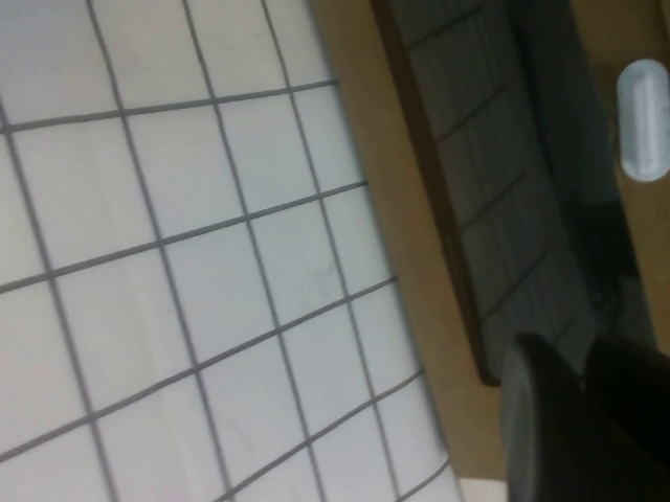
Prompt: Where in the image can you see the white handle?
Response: <642, 117>

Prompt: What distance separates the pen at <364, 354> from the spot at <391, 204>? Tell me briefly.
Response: This photo doesn't show any pen.

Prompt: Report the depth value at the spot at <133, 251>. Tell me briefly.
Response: From the lens, the spot at <133, 251> is about 0.224 metres away.

